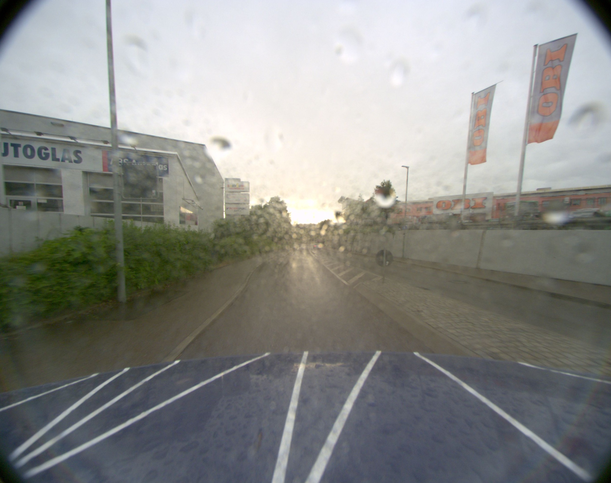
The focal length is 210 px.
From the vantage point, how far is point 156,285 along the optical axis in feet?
21.5

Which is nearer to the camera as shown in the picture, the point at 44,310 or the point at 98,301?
the point at 44,310

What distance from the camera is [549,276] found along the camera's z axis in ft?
28.5

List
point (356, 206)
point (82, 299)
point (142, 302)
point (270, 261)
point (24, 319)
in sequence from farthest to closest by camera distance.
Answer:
point (356, 206) > point (270, 261) > point (142, 302) > point (82, 299) > point (24, 319)

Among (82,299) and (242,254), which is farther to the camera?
(242,254)

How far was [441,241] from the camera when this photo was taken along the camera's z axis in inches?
588

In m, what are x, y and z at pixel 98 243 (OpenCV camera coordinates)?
(-4.75, -0.02, 4.90)

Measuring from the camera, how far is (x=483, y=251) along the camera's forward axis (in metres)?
11.7

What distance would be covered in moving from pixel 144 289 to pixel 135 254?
3.40ft

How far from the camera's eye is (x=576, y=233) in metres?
8.50

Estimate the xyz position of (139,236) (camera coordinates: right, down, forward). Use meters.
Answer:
(-4.89, -0.22, 6.27)

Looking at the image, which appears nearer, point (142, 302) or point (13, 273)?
point (13, 273)

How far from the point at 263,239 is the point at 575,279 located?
30613mm

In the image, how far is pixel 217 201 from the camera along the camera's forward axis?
116 ft

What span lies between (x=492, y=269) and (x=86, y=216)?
20368mm

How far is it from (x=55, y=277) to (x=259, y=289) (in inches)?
205

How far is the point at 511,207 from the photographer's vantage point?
36.4ft

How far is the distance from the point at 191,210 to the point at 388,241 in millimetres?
18817

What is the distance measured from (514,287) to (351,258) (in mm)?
13547

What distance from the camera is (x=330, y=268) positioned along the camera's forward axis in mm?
13850

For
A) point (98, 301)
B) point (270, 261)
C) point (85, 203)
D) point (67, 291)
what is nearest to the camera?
point (67, 291)

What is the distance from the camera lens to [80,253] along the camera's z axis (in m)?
4.38

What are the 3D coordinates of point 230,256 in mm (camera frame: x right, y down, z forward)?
(-5446, 905, 15282)
